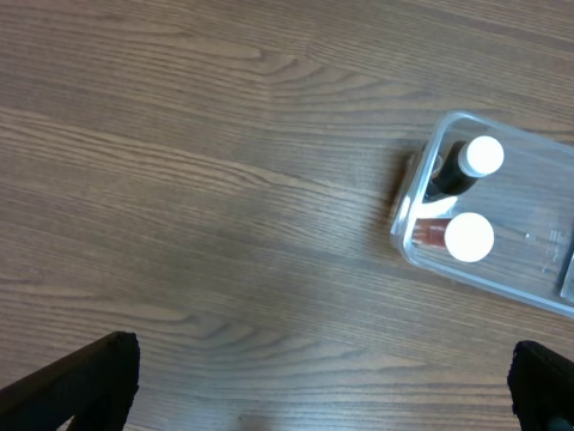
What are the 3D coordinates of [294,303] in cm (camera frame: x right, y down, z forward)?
(0.9, 9.1, 40.2)

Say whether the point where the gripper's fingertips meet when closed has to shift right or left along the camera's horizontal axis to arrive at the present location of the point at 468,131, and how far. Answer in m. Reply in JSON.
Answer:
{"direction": "right", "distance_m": 0.146}

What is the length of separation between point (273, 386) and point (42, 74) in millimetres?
396

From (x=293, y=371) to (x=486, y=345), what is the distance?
0.675 ft

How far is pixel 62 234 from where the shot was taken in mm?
412

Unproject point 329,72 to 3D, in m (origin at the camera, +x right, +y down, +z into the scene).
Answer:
(0.046, -0.151, 0.409)

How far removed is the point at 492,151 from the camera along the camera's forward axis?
11.19 inches

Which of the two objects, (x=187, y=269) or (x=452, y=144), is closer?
(x=452, y=144)

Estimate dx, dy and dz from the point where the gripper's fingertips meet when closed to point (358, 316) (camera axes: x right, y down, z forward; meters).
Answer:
(0.066, 0.071, 0.304)

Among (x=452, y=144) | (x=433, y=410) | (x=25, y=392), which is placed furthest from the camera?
(x=433, y=410)

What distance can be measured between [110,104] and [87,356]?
389 mm

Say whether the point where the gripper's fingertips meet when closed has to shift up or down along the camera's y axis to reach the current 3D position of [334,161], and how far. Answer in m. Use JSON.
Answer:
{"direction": "up", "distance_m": 0.091}

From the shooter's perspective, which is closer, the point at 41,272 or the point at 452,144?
the point at 452,144

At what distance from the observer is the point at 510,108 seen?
1.317 ft

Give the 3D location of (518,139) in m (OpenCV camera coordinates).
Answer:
(0.227, -0.075, 0.361)

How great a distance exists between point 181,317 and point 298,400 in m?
0.147

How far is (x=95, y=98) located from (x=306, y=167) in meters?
0.228

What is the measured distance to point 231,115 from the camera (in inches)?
16.18

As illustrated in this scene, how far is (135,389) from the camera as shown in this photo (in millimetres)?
100

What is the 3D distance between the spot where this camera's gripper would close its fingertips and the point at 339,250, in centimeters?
31.1

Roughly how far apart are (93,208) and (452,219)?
345 mm

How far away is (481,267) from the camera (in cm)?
39.7

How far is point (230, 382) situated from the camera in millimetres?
401

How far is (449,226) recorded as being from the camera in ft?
0.862

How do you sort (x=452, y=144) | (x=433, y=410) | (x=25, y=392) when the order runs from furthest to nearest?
(x=433, y=410) → (x=452, y=144) → (x=25, y=392)

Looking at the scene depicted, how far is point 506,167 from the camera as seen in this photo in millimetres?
399
